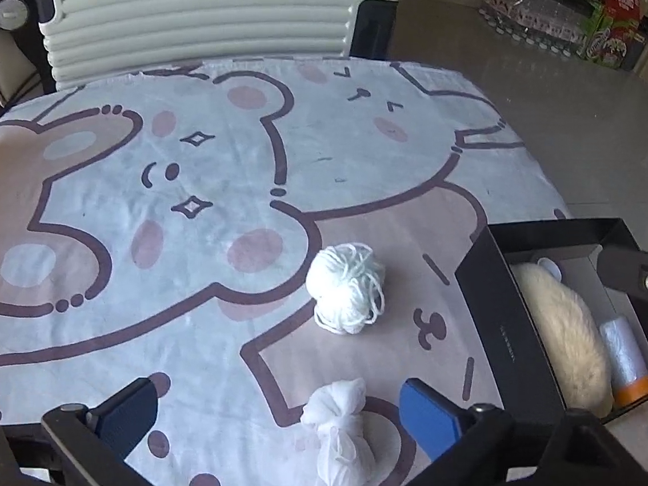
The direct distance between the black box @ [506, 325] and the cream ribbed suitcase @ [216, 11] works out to 49 cm.
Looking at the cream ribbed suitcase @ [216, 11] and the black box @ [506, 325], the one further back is the cream ribbed suitcase.
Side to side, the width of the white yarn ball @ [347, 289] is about 6 cm.
